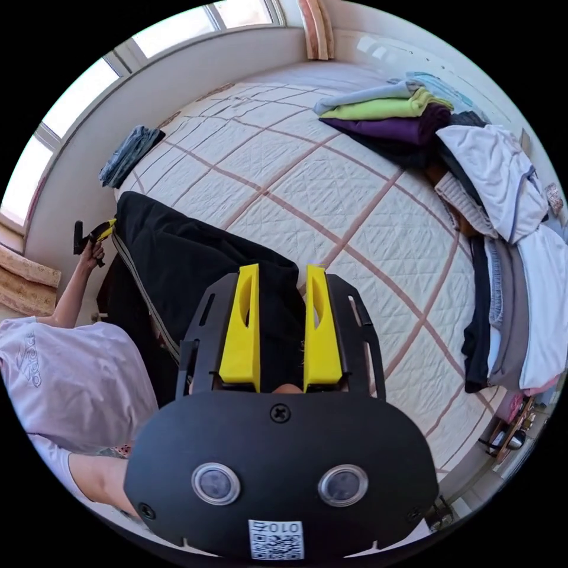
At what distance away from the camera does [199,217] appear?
0.30 m

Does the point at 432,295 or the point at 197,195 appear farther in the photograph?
the point at 197,195

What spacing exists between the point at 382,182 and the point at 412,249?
0.509 feet

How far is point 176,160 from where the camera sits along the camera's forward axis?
377 millimetres

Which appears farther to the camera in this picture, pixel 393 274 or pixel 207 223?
pixel 207 223

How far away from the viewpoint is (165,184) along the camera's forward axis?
35.7cm

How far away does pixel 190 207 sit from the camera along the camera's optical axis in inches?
12.43

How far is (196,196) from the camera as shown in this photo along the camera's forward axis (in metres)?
0.32

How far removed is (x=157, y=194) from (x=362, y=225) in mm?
555

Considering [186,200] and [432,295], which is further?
[186,200]

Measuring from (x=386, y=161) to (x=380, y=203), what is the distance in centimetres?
14.7

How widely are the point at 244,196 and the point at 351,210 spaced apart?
0.690ft

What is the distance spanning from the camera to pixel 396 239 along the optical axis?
0.24 metres

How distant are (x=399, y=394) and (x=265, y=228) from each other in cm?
36.5

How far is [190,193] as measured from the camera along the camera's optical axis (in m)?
0.33

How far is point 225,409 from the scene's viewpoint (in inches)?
1.75

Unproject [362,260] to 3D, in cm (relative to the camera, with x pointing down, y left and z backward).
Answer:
(-4.6, -12.4, -24.4)

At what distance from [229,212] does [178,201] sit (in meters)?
0.17

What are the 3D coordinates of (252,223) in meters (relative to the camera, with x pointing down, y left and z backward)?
(-0.121, 0.059, -0.282)

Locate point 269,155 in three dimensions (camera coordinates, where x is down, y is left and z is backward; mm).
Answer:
(-318, 37, -313)

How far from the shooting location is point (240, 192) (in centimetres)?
30.1
